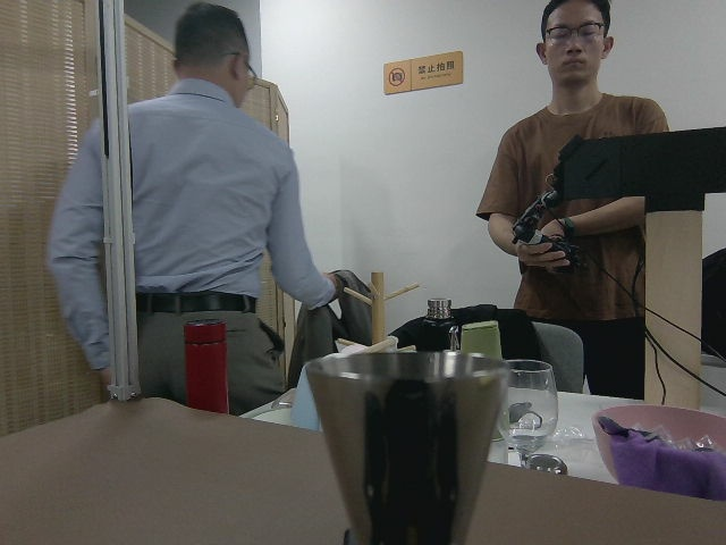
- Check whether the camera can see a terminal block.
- no
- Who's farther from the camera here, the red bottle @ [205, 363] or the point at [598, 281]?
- the point at [598, 281]
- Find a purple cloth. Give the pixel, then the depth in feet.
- [663, 468], 2.0 feet
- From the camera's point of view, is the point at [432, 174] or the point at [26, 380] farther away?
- the point at [432, 174]
